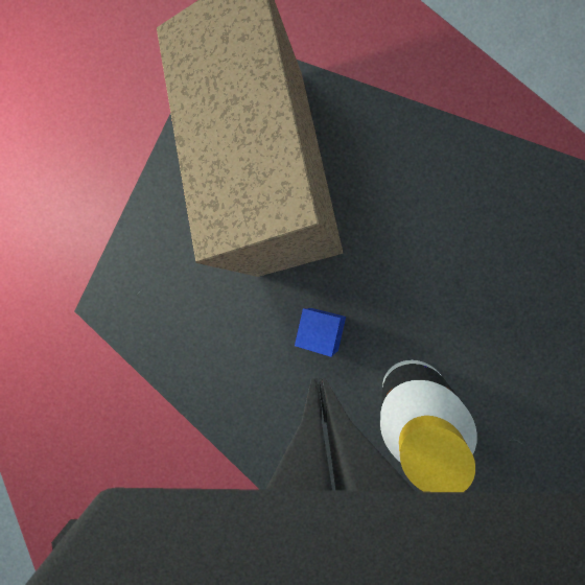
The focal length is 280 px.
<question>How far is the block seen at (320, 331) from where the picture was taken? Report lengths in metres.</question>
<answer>0.222</answer>
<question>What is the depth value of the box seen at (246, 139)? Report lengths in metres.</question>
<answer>0.177</answer>
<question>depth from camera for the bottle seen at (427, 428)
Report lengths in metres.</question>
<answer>0.125</answer>
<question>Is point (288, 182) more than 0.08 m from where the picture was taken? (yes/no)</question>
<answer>yes</answer>
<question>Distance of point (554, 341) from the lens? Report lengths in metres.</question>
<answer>0.199</answer>
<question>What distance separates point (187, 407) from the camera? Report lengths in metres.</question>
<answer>0.295</answer>
